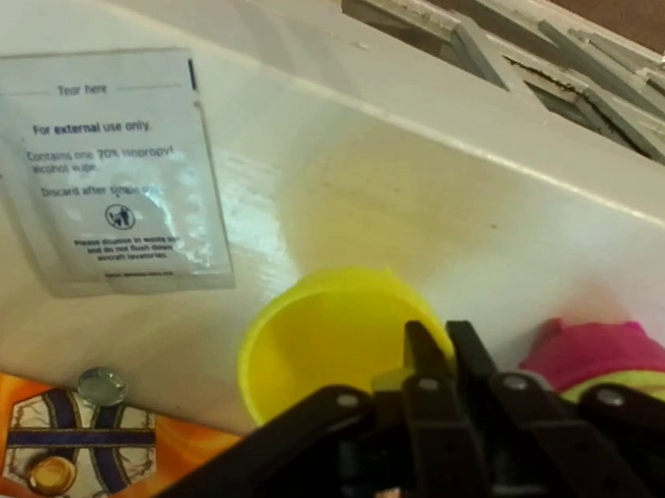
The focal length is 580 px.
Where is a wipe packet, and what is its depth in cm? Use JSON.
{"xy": [98, 169], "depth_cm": 16.8}
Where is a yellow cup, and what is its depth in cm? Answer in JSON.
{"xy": [319, 335], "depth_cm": 18.7}
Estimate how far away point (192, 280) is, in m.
0.20
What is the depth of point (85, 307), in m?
0.20
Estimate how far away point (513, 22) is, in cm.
90.7
